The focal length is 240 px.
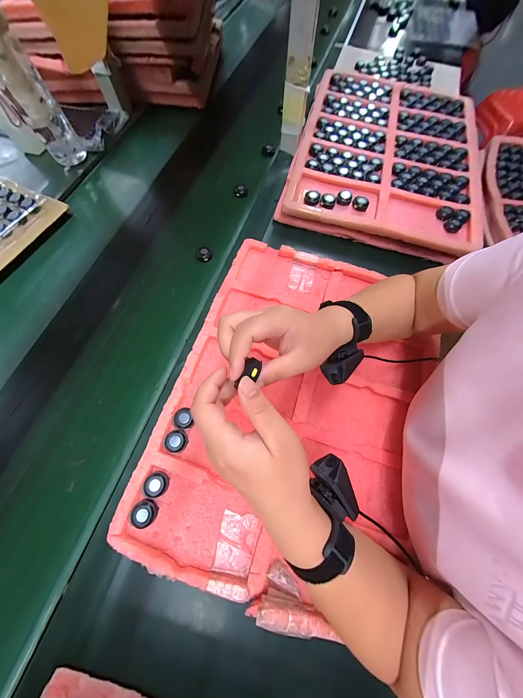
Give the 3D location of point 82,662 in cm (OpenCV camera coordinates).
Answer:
(-19.5, 34.1, 26.4)

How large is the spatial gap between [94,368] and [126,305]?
0.438 feet

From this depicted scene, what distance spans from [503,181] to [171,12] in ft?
3.070

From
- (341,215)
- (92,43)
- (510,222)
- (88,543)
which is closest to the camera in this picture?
(92,43)

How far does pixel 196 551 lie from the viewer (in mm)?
295

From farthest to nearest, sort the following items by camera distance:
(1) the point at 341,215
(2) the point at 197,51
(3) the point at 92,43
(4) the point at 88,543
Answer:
(2) the point at 197,51 > (1) the point at 341,215 > (4) the point at 88,543 > (3) the point at 92,43

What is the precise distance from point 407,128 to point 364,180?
0.224 metres

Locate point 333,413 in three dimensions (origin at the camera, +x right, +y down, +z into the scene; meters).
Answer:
(0.109, 0.097, 0.365)

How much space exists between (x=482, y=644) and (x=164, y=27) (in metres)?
1.112

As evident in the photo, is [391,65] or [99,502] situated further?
[391,65]

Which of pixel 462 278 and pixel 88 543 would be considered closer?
pixel 462 278

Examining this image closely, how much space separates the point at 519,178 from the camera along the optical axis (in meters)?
0.682

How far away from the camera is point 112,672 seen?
0.265m

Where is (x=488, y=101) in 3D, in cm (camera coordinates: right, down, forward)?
(113.7, -123.7, 121.3)

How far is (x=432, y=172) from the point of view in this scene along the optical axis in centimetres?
51.4

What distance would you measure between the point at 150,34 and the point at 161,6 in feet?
0.176

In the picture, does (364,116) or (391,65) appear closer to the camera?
(364,116)

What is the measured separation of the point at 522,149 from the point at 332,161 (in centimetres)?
66.6

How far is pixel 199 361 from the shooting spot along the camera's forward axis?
0.370 m

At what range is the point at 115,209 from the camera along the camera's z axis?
27.44 inches

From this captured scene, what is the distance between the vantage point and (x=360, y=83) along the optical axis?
2.066 feet

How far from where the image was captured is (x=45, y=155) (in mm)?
580

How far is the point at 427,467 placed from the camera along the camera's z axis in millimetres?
258
